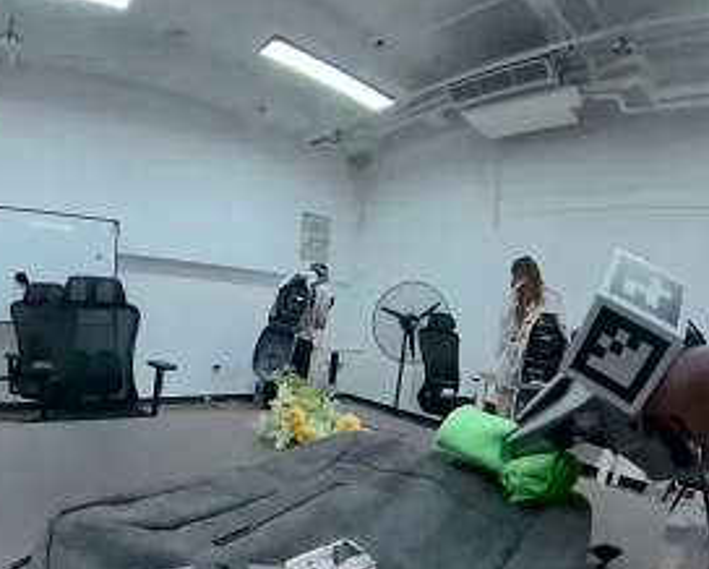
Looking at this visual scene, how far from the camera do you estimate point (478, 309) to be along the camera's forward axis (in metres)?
3.959

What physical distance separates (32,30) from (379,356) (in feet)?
14.967

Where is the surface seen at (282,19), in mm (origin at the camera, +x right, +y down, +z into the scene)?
(-425, -2098, 2940)

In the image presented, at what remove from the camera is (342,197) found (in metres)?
5.012

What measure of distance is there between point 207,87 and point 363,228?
2.432 m

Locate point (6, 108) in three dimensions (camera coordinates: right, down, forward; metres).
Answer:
(-2.623, -1.643, 2.360)

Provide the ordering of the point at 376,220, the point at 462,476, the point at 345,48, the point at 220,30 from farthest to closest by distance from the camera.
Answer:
the point at 376,220 > the point at 345,48 > the point at 220,30 > the point at 462,476

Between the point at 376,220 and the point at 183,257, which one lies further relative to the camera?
the point at 376,220

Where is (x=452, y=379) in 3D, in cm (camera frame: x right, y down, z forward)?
(82.9, 75.8, 332.1)

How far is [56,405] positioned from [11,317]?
112.9cm

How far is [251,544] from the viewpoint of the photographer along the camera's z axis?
10.35 inches

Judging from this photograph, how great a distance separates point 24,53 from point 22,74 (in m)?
0.193

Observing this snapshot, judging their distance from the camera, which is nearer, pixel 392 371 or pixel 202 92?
pixel 202 92

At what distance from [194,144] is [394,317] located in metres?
2.531

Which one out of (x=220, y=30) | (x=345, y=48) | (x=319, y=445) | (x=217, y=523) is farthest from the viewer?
(x=345, y=48)

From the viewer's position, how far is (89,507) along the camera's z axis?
226 millimetres

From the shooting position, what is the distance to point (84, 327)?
1.651 meters

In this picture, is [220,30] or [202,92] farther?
[202,92]

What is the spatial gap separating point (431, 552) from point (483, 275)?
12.766 ft

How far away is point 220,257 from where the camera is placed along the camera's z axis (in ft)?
12.376

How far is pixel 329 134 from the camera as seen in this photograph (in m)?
4.430

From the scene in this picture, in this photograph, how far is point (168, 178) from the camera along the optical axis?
133.86 inches

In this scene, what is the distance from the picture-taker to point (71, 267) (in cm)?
251.8
